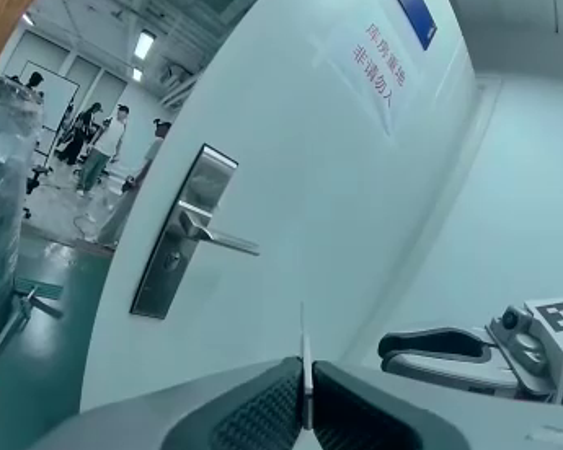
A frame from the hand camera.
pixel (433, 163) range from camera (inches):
30
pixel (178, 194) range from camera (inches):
15
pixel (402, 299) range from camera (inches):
32
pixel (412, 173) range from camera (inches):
28
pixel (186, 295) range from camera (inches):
18
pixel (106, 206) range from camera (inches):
128
